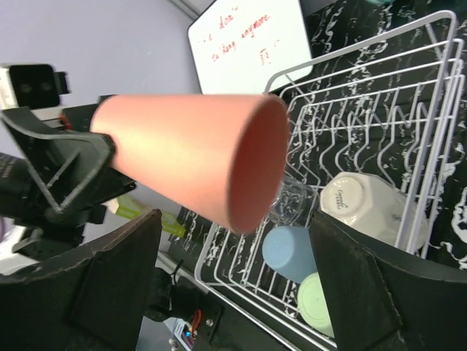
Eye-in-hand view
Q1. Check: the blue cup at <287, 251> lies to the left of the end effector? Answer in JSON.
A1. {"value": false}

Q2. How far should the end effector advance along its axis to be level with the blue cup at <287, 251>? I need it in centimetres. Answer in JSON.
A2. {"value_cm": 6.8}

